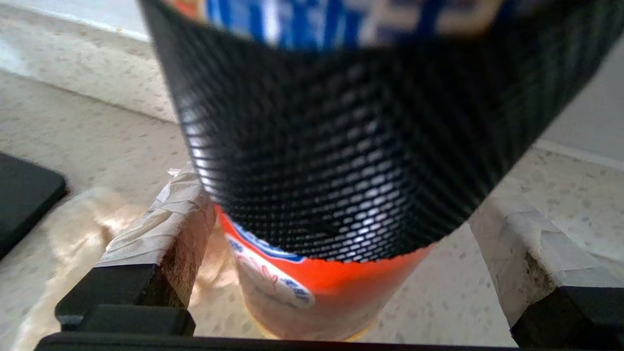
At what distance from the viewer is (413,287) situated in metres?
0.14

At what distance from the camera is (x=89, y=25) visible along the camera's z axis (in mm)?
171

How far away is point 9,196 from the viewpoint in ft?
0.48

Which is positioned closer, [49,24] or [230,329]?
[230,329]

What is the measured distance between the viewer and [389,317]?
5.11 inches

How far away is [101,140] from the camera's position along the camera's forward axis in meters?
0.18

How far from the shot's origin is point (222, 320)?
0.12 m

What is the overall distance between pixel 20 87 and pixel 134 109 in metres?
0.08

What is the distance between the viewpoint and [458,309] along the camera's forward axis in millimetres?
132

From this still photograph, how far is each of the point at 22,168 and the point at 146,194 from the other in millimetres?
64

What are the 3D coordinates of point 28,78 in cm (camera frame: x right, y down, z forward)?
(-18.8, -6.7, 20.6)

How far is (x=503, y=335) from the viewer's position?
0.13m

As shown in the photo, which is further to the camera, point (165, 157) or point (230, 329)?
point (165, 157)

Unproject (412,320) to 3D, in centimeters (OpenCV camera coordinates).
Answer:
(4.0, 5.8, 12.9)

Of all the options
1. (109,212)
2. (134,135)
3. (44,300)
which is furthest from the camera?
(134,135)

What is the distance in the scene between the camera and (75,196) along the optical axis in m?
0.15

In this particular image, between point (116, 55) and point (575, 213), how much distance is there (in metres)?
0.24

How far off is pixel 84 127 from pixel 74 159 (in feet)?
0.08

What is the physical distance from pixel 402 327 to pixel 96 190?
155mm

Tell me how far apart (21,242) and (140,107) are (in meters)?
0.09

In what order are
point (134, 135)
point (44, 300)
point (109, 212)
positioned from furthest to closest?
point (134, 135) > point (109, 212) > point (44, 300)

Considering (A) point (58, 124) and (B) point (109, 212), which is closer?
(B) point (109, 212)

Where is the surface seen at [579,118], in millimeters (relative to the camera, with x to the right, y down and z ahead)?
(115, -27, 136)
